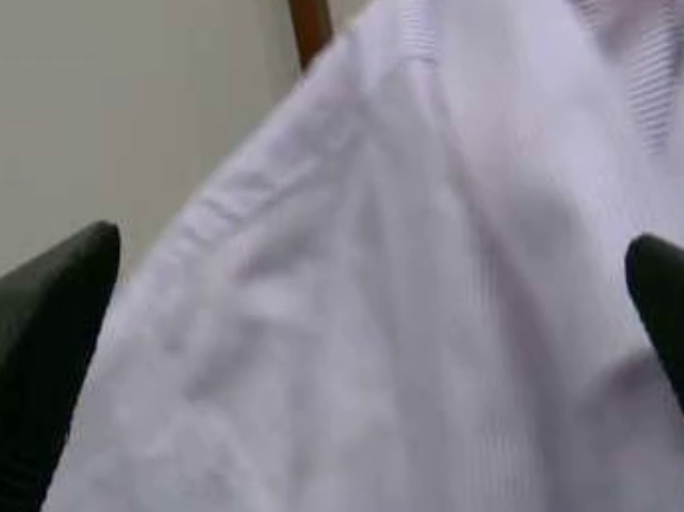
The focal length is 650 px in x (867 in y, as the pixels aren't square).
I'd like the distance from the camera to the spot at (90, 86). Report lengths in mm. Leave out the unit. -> 646
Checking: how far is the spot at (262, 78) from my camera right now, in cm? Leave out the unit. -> 84.2
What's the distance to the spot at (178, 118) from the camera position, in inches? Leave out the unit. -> 28.7
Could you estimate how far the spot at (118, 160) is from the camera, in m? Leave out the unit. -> 0.663
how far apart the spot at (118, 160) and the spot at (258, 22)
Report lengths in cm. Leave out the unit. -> 27.1
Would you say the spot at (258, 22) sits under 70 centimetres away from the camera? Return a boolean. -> False
